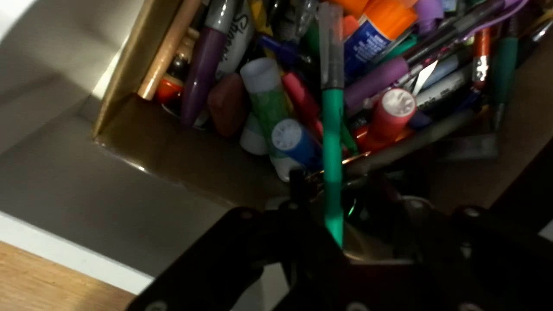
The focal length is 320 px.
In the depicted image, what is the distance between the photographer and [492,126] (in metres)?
0.191

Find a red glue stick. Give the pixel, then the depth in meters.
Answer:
(391, 110), 0.167 meters

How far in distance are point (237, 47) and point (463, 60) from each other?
14.7 cm

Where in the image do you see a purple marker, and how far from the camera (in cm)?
(202, 71), 16.1 cm

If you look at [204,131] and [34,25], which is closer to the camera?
[34,25]

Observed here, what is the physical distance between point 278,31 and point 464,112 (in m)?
0.124

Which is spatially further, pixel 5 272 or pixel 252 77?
pixel 5 272

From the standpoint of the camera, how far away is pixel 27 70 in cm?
12.0

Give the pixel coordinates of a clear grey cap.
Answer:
(332, 58)

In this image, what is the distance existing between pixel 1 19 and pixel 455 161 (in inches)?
9.06

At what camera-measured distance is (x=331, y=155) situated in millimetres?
156

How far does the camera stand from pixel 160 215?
189 mm

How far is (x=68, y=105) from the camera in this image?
7.60 inches

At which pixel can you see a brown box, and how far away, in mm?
(181, 160), 151 mm

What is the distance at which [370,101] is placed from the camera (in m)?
0.175

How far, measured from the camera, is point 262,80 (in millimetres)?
163

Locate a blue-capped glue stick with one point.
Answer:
(293, 140)

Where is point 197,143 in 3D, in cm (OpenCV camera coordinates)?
(-4.5, -0.8, 17.5)

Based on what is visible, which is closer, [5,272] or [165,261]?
[165,261]

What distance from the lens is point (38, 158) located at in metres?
0.159

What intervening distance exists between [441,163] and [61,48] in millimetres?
222

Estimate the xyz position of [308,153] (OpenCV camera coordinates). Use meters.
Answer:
(0.016, -0.002, 0.174)
